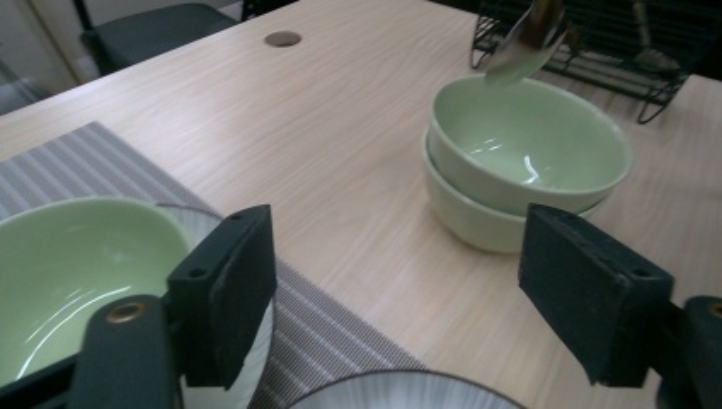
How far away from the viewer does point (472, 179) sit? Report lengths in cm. I'd say 20.1 cm.
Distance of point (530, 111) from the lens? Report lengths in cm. Close to 27.2 cm.
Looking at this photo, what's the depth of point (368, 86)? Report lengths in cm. Point (368, 86) sits about 41.4 cm away.
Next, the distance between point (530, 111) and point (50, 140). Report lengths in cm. Just about 41.8 cm.
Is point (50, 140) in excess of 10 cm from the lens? yep
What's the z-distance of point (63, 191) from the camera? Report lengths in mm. Roughly 294 mm from the viewpoint.
